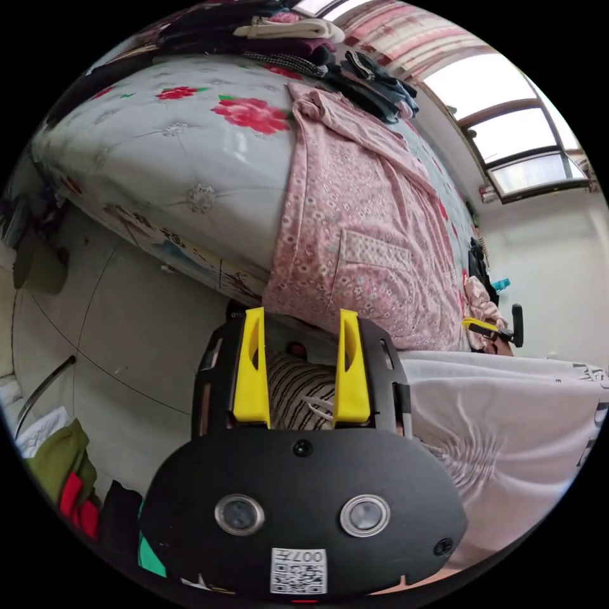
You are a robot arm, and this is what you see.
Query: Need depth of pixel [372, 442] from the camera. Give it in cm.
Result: 4.7cm.
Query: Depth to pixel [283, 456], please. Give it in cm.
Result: 4.3cm.
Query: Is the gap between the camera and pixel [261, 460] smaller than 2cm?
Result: No.
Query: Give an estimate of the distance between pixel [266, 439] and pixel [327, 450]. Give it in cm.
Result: 1.9cm.
